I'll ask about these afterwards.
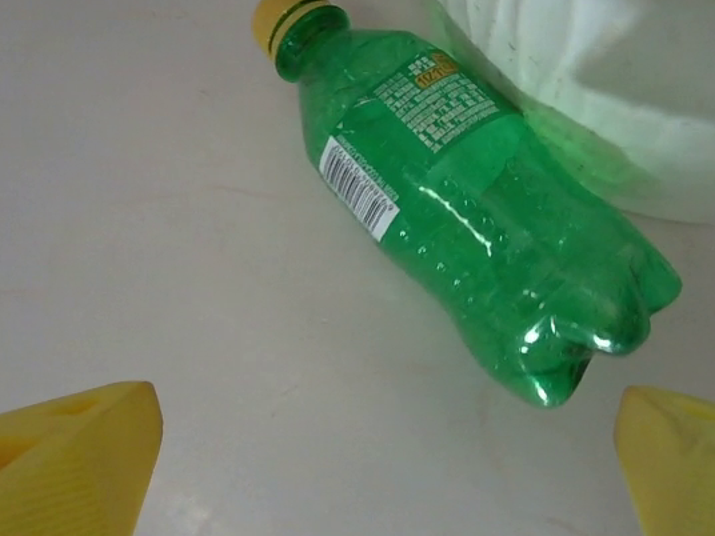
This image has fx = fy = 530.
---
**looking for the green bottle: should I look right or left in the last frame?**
Right

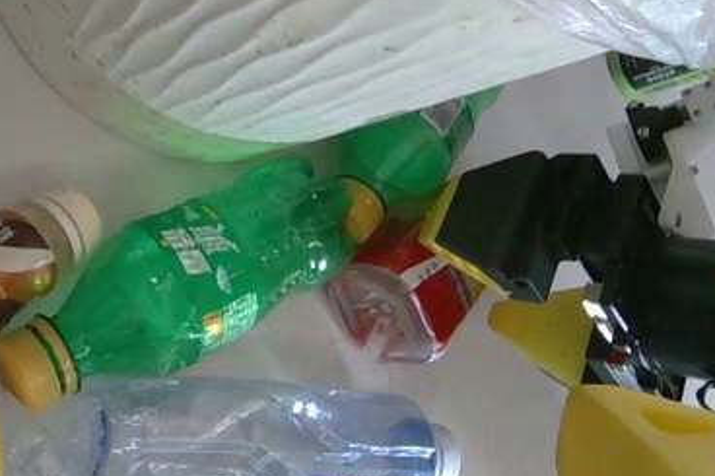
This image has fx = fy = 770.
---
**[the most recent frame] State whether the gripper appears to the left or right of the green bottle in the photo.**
Right

